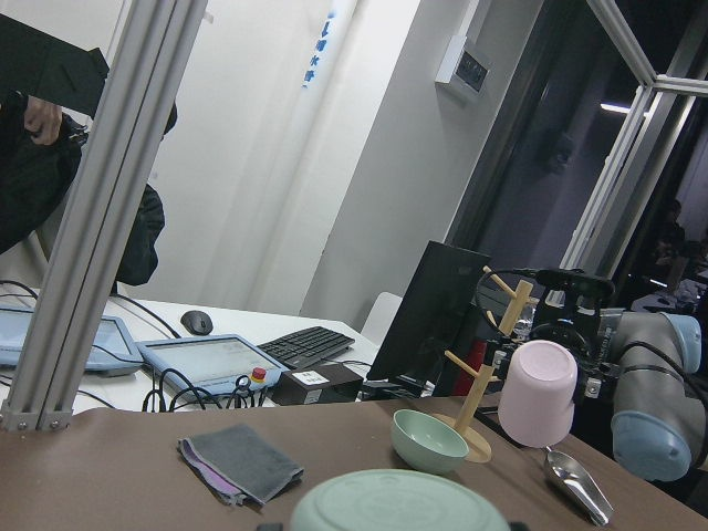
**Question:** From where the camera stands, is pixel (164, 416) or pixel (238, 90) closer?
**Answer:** Pixel (164, 416)

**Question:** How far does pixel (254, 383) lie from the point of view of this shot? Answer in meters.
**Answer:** Roughly 1.066 m

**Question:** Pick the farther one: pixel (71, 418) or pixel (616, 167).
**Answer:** Pixel (616, 167)

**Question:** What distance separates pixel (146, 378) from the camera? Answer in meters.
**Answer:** Roughly 0.980 m

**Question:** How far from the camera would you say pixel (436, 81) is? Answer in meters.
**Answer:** Roughly 2.602 m

